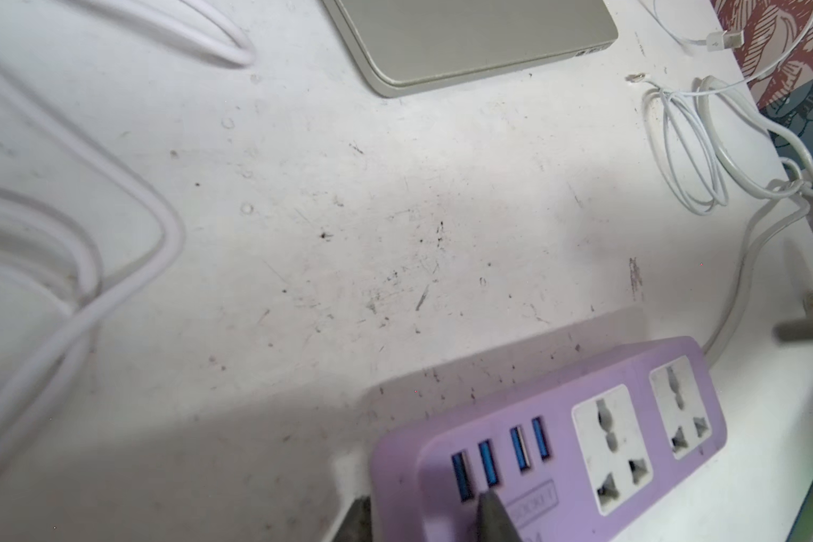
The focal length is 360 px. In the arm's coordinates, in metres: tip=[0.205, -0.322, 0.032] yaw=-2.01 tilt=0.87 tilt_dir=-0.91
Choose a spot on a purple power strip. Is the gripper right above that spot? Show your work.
Purple power strip: pixel (574, 438)
Spot straight below the gripper: (419, 511)
Gap right in the image ≈ 0.055 m
Gap up in the image ≈ 0.016 m
Image right, in the arm's axes = (cos(yaw), sin(yaw)) = (cos(-2.01), sin(-2.01)) = (-0.425, -0.905)
Image up, in the arm's axes = (-sin(yaw), cos(yaw)) = (0.905, -0.425)
Move = gap right × image right + gap up × image up = 0.055 × (-0.425, -0.905) + 0.016 × (0.905, -0.425) = (-0.009, -0.057) m
Goal = tip + move = (0.205, -0.322) + (-0.009, -0.057) = (0.196, -0.379) m
Distance to move = √((-0.009)² + (-0.057)²) = 0.058 m
Lined up (within 0.02 m)? 0.058 ≥ 0.02, so no
